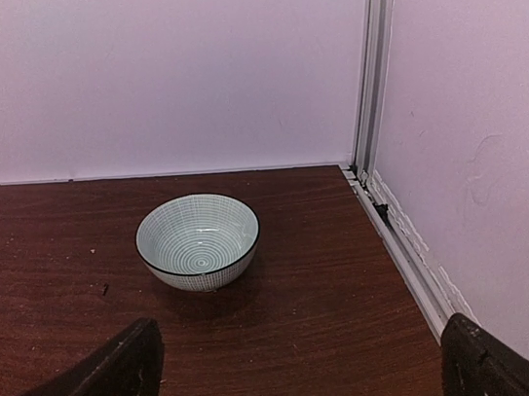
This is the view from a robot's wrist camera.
**Teleop check — nudging the hand 300 mm forward, would it still be short of the bowl near (198, 238)? Reply YES or NO.**
NO.

**What's the sideways correction so the jaws line up with the bowl near (198, 238)? Tell me briefly.**
Maybe 98 mm to the left.

